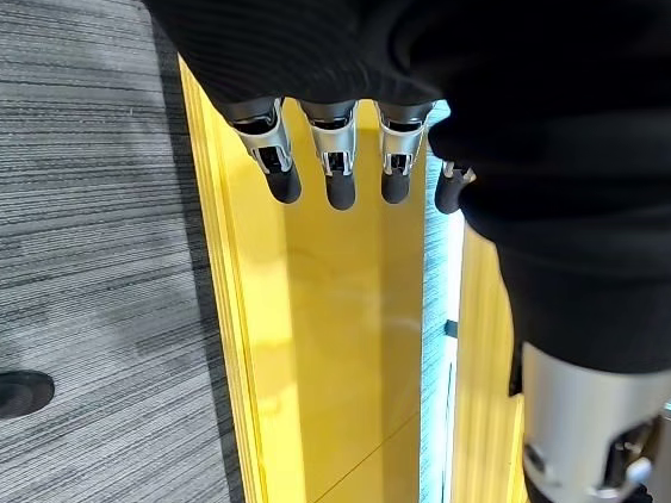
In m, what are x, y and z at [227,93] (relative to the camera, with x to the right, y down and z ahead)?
(-0.026, -0.037, 0.095)

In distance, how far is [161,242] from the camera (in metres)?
0.531

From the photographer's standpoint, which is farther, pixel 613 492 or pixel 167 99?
pixel 167 99

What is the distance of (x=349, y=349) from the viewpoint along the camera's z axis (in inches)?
21.87

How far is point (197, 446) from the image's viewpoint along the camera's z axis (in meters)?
0.592

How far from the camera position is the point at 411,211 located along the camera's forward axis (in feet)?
2.093

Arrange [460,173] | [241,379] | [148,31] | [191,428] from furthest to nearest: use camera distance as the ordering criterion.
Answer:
[191,428] → [148,31] → [241,379] → [460,173]

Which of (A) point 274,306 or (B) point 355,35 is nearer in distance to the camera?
(B) point 355,35

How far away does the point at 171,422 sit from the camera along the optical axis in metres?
0.561

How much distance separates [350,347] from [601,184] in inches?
21.04

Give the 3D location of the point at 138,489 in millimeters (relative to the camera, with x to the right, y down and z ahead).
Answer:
(-286, 347, 539)

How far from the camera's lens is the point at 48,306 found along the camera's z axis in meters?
0.461

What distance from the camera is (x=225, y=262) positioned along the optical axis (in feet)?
1.327

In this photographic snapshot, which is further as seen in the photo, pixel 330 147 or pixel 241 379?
pixel 241 379

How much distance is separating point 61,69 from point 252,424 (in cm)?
45.9

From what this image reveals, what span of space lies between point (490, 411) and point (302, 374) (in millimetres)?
333

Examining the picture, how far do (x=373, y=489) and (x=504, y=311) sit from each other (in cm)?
62.6

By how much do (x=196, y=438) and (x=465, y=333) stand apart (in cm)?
55.0

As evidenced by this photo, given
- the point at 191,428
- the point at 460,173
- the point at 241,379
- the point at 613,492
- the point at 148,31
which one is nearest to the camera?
the point at 613,492

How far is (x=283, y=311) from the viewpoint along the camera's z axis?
0.457 m

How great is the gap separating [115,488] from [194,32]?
2.111 feet

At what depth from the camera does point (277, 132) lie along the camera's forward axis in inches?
5.49

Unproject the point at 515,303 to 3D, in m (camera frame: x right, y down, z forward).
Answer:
(0.032, 0.009, 0.063)
